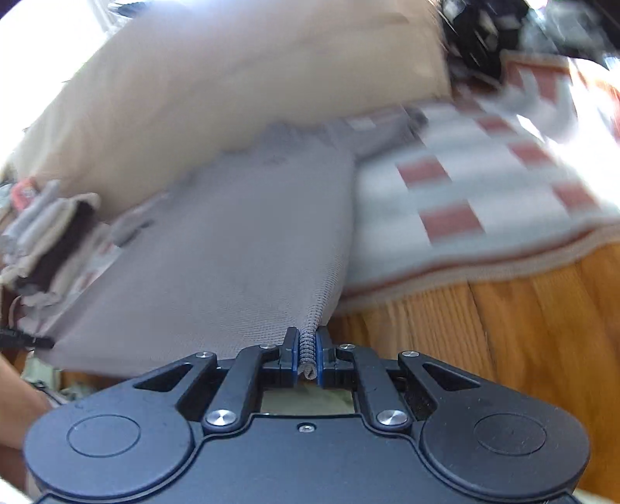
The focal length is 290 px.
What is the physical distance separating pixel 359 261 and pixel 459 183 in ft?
0.61

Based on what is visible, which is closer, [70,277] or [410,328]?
[410,328]

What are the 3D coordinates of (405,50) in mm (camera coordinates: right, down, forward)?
(224, -512, 514)

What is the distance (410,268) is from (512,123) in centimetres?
43.3

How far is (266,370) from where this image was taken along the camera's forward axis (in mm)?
89

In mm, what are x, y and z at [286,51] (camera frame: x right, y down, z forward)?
(-50, -504, 537)

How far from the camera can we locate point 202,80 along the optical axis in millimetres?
583

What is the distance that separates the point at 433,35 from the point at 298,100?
37.6 cm

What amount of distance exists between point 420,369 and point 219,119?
761 millimetres

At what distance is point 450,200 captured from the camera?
1.088 ft

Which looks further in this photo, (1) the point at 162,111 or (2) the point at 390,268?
(1) the point at 162,111

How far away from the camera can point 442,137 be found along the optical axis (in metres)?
0.45

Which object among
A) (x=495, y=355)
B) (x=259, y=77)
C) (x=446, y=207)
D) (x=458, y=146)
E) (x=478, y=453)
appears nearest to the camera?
(x=478, y=453)

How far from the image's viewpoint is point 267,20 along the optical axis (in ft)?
1.57

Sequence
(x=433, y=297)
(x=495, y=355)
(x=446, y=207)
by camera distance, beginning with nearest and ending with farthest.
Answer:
(x=495, y=355) < (x=433, y=297) < (x=446, y=207)

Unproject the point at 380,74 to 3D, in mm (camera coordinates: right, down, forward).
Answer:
(169, -465, 569)

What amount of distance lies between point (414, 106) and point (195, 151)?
584 millimetres

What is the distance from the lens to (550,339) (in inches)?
6.96

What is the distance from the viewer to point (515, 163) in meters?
0.34

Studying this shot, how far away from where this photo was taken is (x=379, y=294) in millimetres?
277

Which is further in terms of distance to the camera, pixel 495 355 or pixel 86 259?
pixel 86 259

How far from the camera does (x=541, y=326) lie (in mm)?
188

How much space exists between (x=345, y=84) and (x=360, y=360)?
69.5 centimetres
